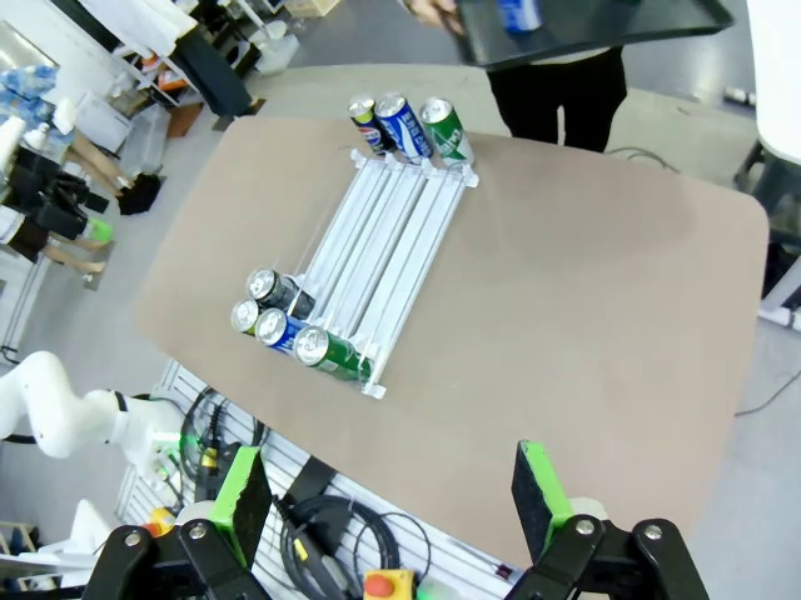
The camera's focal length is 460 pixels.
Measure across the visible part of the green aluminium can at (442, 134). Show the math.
True span ≈ 5.0 cm
Edge pixels: (431, 140), (461, 126)
Span in the image = √((461 - 431)² + (140 - 126)²) = 33 px
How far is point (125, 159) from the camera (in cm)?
279.2
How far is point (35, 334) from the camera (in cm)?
304.6
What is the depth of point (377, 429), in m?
0.638
